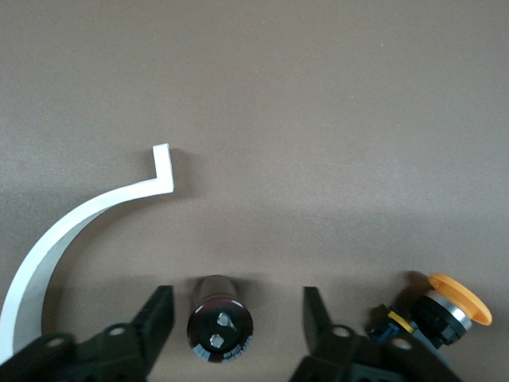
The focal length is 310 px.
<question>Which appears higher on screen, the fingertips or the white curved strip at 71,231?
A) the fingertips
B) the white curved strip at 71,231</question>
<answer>B</answer>
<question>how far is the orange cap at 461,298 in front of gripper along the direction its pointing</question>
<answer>2.3 cm.</answer>
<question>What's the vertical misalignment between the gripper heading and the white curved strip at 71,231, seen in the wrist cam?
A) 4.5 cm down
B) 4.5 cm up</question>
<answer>B</answer>
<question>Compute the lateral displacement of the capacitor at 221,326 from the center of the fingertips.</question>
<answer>0.5 cm left.</answer>
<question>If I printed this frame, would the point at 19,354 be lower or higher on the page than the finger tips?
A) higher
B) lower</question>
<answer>B</answer>
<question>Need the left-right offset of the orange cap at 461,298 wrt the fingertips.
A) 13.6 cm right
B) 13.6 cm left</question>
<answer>A</answer>
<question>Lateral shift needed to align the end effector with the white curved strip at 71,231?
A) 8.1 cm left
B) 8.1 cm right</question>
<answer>A</answer>
